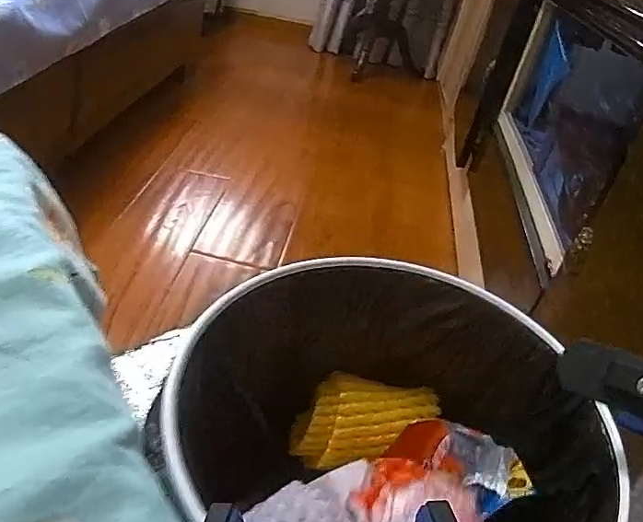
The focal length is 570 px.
### Estimate how far from the lens the bin at pixel [578, 480] is. Reply in plain English.
About 8.8 in.

### At what distance from the camera does the point at pixel [395, 481] appear? Reply in plain English.
Maybe 8.8 in.

### What is the depth value of the spot at [432, 86]? Reply in plain English.
83.8 in from the camera.

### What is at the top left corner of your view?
It's part of a bed with a pale, patterned cover.

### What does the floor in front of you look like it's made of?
Glossy wood planks

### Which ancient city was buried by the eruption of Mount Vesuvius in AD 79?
The Roman city of Pompeii was buried by that eruption.

### Along the viewing direction, how far away is the spot at [68, 377]? Reply in plain English.
I'd say 6.8 in.

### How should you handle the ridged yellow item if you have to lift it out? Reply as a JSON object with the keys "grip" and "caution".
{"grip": "pinch one edge gently from above", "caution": "avoid snagging the dark lining or the items next to it"}

